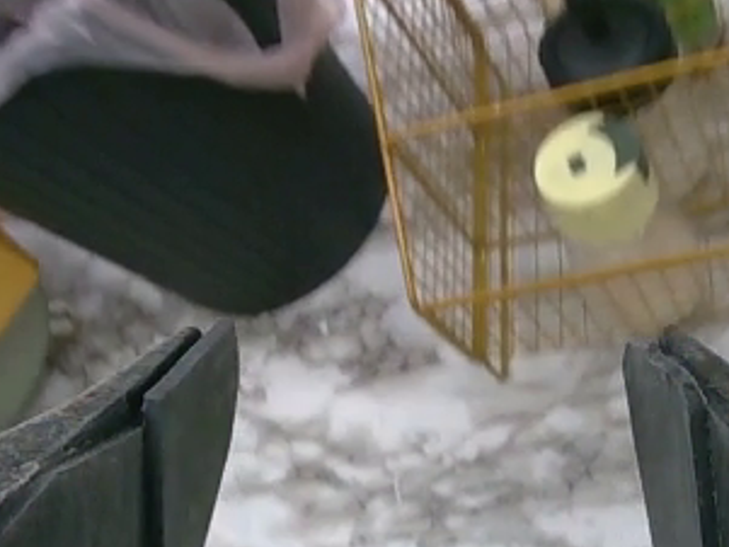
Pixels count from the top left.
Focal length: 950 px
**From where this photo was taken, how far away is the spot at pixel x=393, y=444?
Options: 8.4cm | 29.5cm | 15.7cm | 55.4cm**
55.4cm

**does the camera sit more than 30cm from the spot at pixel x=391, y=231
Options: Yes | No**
Yes

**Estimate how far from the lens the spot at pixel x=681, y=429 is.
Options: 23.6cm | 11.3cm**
11.3cm

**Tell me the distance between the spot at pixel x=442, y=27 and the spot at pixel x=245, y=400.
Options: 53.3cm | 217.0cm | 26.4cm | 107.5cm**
26.4cm

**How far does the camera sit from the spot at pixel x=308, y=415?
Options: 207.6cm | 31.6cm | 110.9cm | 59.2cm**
59.2cm

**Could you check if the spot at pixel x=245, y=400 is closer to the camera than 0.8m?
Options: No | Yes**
Yes

